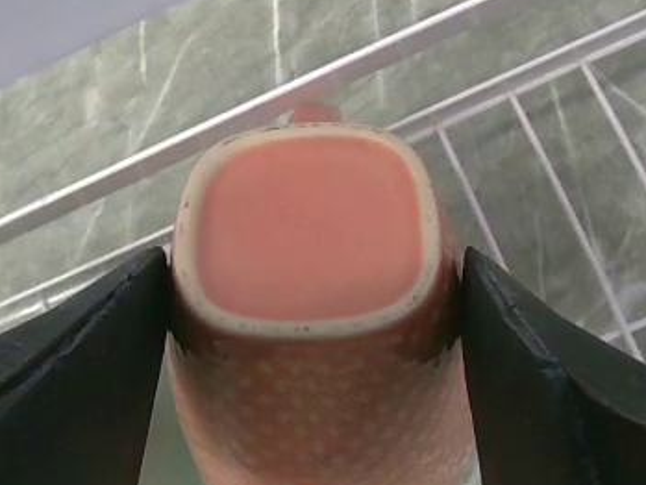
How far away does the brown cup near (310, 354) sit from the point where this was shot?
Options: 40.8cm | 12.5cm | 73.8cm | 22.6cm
12.5cm
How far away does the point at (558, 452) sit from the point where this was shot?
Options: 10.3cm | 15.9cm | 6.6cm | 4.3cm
6.6cm
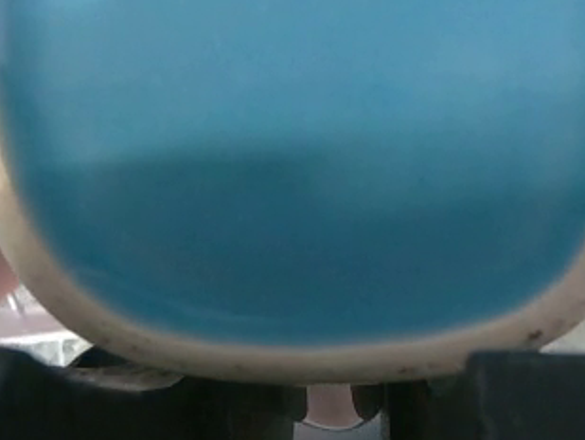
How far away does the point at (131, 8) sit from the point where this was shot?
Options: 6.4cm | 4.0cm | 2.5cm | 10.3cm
6.4cm
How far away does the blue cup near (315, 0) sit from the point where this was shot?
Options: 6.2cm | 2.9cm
6.2cm
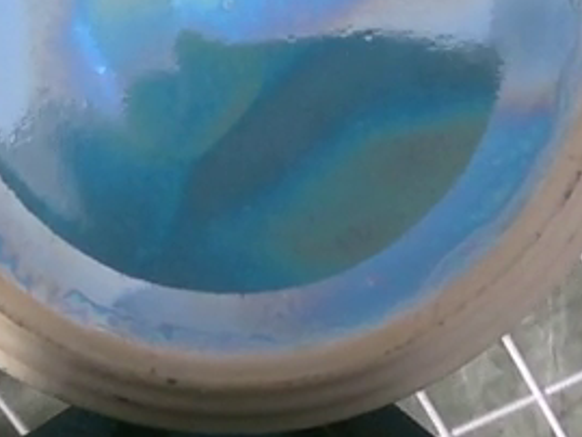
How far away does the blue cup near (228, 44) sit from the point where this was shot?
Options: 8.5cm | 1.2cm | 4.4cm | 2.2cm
8.5cm
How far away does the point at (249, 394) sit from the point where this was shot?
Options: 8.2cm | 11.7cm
8.2cm
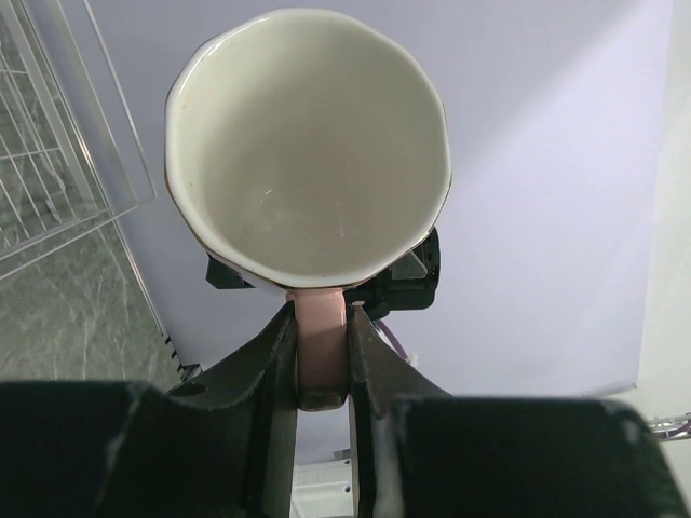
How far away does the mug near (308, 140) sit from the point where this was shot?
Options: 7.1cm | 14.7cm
14.7cm
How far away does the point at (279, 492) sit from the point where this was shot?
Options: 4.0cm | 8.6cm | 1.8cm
8.6cm
